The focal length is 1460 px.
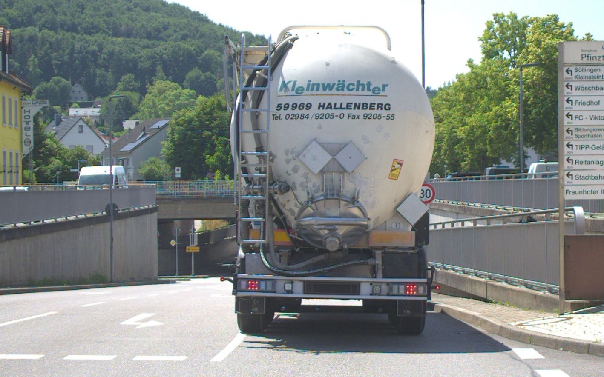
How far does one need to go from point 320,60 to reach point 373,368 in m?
4.27

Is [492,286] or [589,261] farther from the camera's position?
[492,286]

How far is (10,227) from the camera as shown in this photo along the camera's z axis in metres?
43.2

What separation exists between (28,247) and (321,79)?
29.4 m

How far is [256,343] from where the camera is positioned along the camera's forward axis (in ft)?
59.4

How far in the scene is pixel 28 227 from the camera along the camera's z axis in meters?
44.7

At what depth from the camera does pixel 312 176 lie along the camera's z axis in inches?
671

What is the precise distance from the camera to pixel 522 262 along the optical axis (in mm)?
27154

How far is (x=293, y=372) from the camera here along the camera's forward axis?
550 inches

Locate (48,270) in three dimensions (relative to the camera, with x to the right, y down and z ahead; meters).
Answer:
(-8.36, 2.68, 48.23)

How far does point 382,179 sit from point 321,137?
86 cm

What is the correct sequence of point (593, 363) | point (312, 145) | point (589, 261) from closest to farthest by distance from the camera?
point (593, 363) → point (312, 145) → point (589, 261)

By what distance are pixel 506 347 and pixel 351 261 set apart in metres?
2.19

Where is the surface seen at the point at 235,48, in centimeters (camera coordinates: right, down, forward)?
(-78, -162, 1703)

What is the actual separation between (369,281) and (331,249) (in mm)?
812

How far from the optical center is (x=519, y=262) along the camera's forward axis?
90.1 feet

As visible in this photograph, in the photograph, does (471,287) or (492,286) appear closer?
(492,286)

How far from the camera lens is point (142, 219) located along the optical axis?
74.5 metres

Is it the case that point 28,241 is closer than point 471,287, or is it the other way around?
point 471,287

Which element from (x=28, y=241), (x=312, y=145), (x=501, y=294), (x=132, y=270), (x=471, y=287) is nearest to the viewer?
(x=312, y=145)

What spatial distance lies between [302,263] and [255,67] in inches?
93.5

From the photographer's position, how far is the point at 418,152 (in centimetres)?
1722

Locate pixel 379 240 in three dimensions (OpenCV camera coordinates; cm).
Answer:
(93, 62, 1758)
